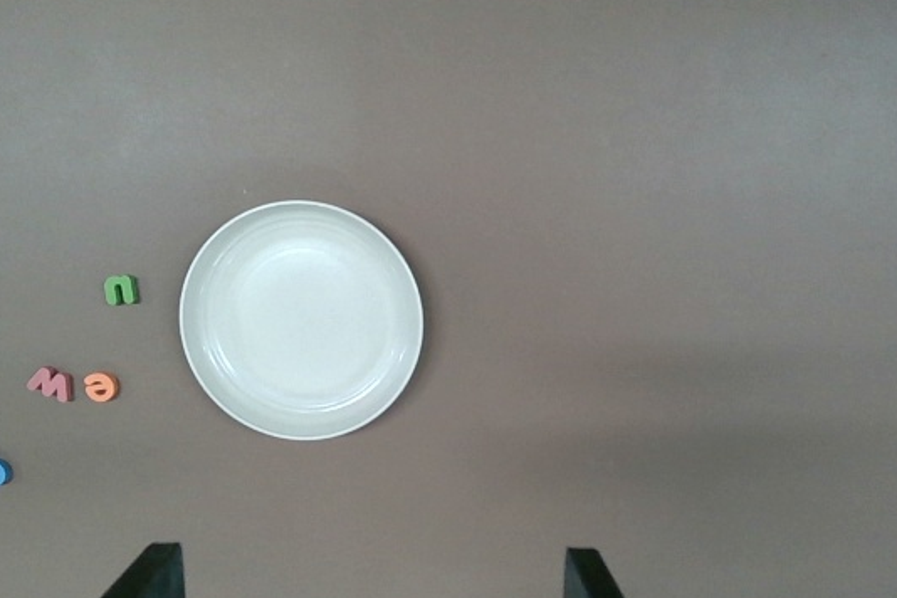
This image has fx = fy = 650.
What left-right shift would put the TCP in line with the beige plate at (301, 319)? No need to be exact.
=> Should be 9 centimetres to the left.
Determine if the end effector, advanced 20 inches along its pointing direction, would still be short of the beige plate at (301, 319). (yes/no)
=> no
